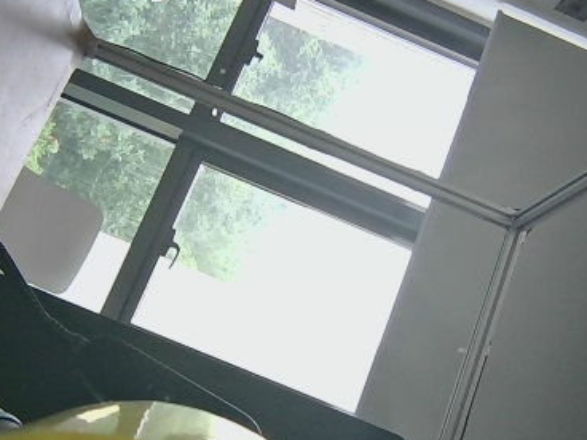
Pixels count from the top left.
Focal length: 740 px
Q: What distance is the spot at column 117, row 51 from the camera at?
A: 4.8 ft
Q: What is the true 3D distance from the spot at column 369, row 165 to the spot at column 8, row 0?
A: 2.4 ft
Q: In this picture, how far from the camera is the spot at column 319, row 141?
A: 4.9 ft
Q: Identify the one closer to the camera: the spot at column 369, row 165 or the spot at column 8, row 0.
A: the spot at column 8, row 0
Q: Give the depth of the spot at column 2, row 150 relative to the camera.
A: 4.2 ft
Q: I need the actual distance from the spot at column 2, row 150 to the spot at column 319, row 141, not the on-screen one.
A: 2.0 ft
